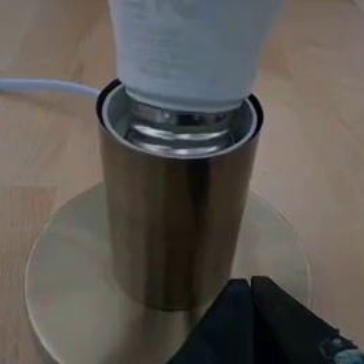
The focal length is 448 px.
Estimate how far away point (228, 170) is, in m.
0.110
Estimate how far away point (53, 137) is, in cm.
22.3
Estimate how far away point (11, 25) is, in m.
0.301
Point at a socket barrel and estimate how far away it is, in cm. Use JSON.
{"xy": [175, 193], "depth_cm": 11.1}
